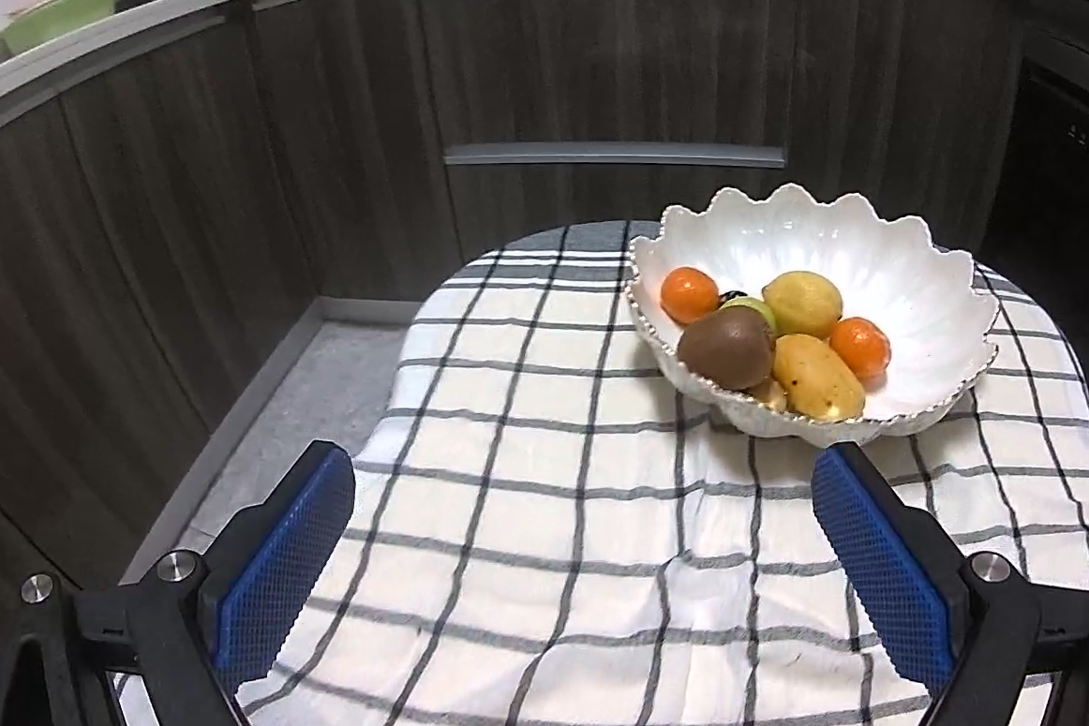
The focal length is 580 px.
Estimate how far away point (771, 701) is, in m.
0.216
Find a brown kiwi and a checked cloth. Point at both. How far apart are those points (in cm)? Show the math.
Brown kiwi: at (725, 348), depth ~ 33.5 cm
Checked cloth: at (590, 585), depth ~ 28.3 cm
Gap across the image ~ 14.9 cm
Depth gap = 33.5 - 28.3 = 5.2 cm
Distance = sqrt(gap across the image**2 + depth gap**2) = sqrt(14.9**2 + 5.2**2) = 15.8 cm
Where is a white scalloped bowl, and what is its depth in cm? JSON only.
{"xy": [917, 247], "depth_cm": 44.1}
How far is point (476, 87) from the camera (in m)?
0.917
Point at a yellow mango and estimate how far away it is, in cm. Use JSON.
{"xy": [820, 388], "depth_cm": 35.0}
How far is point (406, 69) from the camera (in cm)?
90.8
